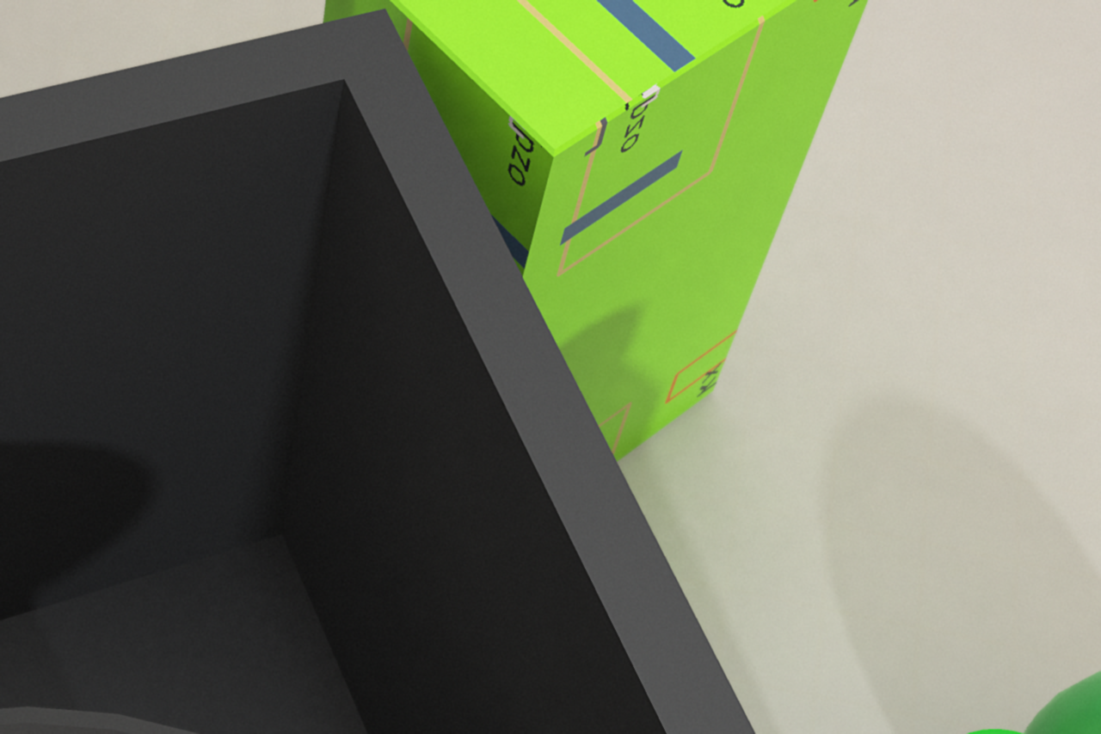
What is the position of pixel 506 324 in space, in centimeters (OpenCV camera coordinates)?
(-0.7, -0.7, 41.3)

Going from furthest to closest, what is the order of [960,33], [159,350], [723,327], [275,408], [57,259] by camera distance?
1. [960,33]
2. [723,327]
3. [275,408]
4. [159,350]
5. [57,259]

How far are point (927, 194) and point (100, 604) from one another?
25.2cm

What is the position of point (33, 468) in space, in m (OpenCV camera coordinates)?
(-0.106, 0.021, 0.502)

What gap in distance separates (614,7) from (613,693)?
0.136 m

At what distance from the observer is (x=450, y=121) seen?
458 mm

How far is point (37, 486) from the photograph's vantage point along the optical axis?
1.669 ft

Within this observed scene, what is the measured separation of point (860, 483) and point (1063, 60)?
162mm

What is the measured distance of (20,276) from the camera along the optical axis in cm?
44.5

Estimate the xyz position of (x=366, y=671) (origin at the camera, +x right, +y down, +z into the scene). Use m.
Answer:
(-0.040, 0.066, 0.536)

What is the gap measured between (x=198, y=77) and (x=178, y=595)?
0.550ft

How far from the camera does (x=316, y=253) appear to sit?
48.0cm

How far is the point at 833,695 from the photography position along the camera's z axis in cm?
57.7

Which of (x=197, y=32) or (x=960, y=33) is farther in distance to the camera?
(x=960, y=33)

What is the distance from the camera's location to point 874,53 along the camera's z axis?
0.690 meters

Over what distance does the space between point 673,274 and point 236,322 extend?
99 mm

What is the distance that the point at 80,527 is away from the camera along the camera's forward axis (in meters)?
0.531

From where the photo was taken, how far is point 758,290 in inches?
25.14

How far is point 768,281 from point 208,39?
16.2 centimetres

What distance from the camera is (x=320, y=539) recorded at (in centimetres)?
54.2

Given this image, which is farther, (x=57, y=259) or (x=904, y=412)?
(x=904, y=412)

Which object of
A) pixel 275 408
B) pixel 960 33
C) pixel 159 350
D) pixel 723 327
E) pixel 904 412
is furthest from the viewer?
pixel 960 33

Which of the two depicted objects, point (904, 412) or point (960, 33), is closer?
point (904, 412)
